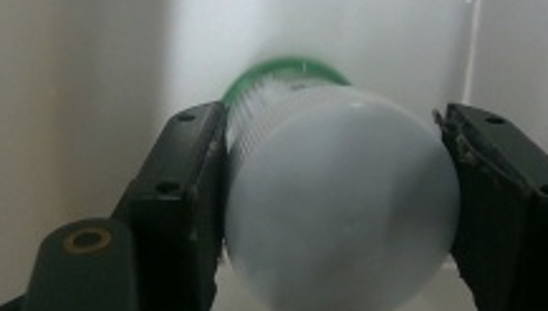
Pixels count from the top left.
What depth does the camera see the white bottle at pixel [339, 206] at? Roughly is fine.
9 cm.
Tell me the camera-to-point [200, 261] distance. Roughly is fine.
8 cm.
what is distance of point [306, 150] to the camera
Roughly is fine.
9 cm.
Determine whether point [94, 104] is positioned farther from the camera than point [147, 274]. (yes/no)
Yes.
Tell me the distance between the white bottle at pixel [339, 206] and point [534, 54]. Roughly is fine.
10 cm.
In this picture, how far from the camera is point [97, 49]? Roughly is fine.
15 cm.
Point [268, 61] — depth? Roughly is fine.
15 cm.
